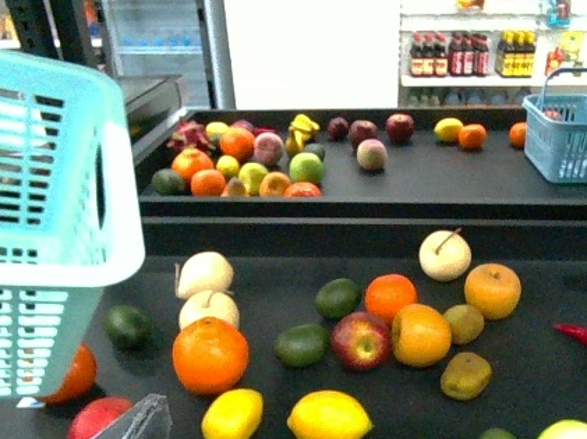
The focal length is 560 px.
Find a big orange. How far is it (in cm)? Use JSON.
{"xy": [211, 356], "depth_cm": 68.6}
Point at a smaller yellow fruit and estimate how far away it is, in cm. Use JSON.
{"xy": [233, 420], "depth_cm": 63.1}
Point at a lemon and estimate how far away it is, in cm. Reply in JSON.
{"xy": [329, 422], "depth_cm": 62.1}
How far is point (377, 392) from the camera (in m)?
0.729
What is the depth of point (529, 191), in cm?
128.9
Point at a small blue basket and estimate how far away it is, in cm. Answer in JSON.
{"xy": [577, 137], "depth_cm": 131.1}
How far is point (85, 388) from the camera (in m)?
0.712
